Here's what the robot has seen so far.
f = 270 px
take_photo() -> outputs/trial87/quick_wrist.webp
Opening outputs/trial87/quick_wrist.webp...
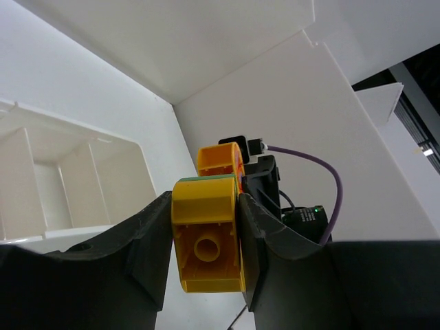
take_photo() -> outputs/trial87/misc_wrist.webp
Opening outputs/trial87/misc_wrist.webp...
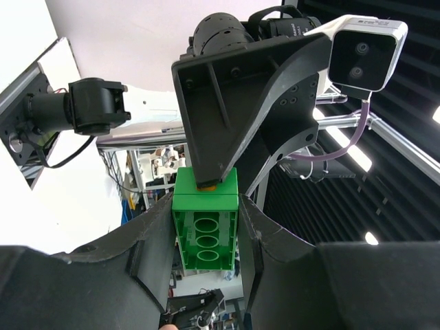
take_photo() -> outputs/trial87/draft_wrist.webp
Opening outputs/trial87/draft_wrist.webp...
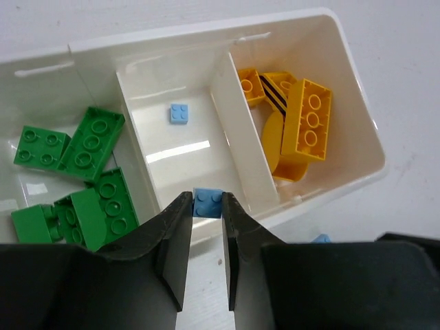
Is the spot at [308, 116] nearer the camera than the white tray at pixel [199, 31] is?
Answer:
no
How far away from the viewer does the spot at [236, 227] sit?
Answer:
roughly 0.094m
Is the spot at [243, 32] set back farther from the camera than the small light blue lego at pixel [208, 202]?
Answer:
yes
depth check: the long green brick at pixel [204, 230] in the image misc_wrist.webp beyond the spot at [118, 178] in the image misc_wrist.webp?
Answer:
no
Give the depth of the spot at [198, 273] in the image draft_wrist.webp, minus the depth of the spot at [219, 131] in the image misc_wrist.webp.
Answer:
0.098m
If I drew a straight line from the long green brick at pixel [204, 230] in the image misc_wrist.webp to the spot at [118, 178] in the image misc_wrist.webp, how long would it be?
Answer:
roughly 0.964m
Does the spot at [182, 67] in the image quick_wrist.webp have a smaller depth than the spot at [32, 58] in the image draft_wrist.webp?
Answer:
no
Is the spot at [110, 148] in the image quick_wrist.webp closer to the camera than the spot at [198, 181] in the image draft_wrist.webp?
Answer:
no
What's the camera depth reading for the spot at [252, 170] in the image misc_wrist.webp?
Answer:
roughly 0.186m
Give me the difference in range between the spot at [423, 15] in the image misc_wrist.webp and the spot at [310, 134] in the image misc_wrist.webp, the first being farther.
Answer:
roughly 2.107m
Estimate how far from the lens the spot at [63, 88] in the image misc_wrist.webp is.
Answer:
roughly 0.572m
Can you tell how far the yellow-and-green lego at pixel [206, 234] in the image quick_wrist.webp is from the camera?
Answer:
roughly 0.131m
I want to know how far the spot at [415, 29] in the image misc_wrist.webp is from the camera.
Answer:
roughly 2.442m
